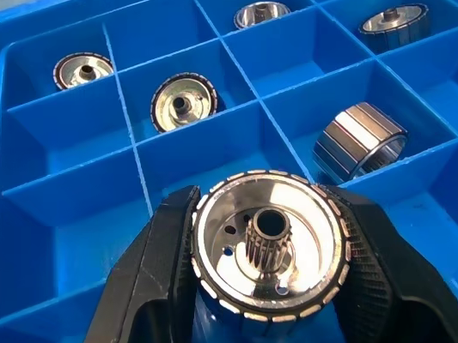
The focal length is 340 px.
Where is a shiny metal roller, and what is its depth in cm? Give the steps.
Position in the image: (362, 141)
Edge pixels: (332, 177), (385, 116)
Span in the image = sqrt((385 - 332)^2 + (177 - 116)^2) = 81 px
Actual span ≈ 3.1 cm
Depth = focal length * actual span / span in the image = 340 * 3.1 / 81 = 13.0 cm
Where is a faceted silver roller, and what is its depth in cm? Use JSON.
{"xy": [396, 27], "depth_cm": 15.9}
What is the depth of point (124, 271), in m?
0.066
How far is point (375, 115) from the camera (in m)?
0.131
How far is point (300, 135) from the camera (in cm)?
16.3
